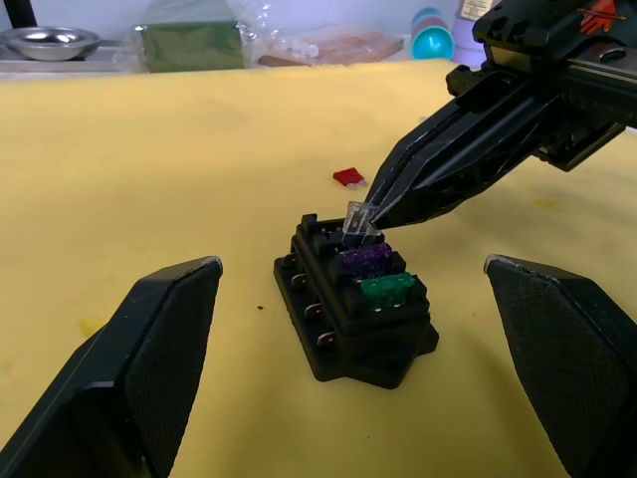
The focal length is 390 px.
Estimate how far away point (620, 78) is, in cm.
11.6
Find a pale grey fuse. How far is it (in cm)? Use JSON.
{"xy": [359, 219], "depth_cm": 16.1}
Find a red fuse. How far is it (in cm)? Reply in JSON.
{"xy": [348, 176], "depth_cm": 27.2}
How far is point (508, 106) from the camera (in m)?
0.142
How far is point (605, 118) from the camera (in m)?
0.128
